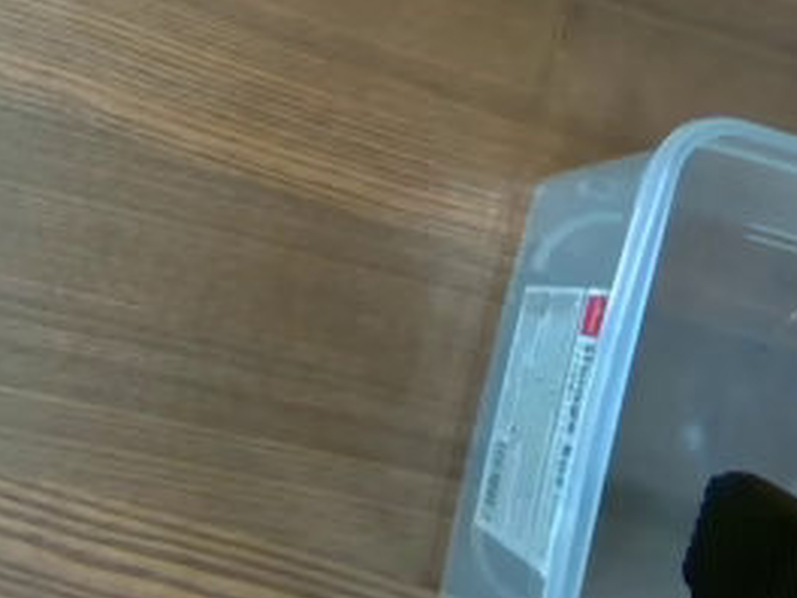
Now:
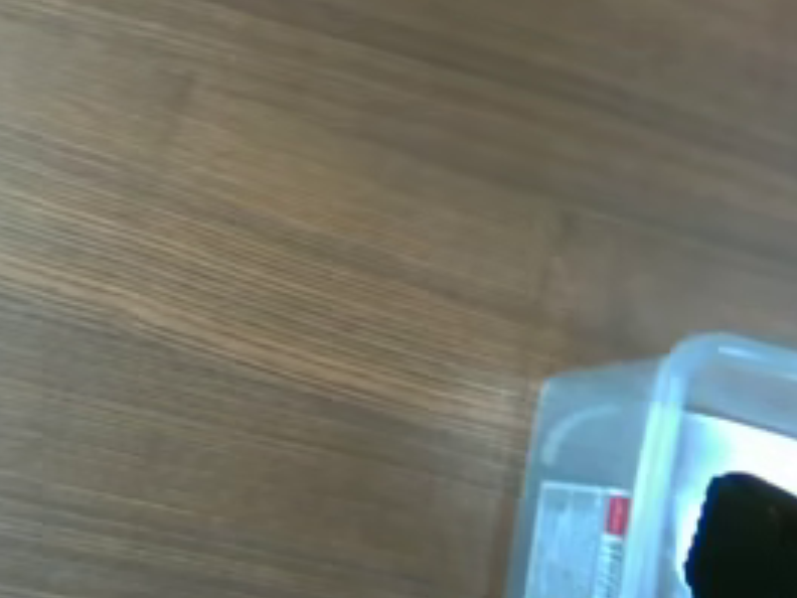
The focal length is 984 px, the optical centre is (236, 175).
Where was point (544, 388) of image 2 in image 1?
[537, 190]
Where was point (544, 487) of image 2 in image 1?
[527, 292]
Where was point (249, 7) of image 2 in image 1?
out of view
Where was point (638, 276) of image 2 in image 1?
[653, 73]
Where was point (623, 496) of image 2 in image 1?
[601, 296]
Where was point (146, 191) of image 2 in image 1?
out of view
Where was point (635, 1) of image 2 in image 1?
out of view
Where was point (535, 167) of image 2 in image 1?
out of view
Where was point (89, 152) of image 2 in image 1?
out of view
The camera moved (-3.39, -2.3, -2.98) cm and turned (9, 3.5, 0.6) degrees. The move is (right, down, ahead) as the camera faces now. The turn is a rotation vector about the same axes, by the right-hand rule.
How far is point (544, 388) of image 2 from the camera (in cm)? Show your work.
Match in image 1: (537, 190)
Lens distortion: small
With the camera's turn undone = (537, 190) rotated by (-9, -3.5, -0.6) degrees = (477, 342)
Parallax in x = 477 - 544 = -67 px
Pixels from centre = 477 - 236 = 241 px
Depth = (focal length · move right - pixels from centre · move ahead) / parallax = (984 · (-3.39) - 241 · (-2.98)) / (-67) = (-3335.76 - (-718.18)) / (-67) = -2617.58 / (-67) = 39.1 cm
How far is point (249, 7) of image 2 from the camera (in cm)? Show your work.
Match in image 1: out of view, so can't triangulate
Depth by eye ≈ 39.3 cm
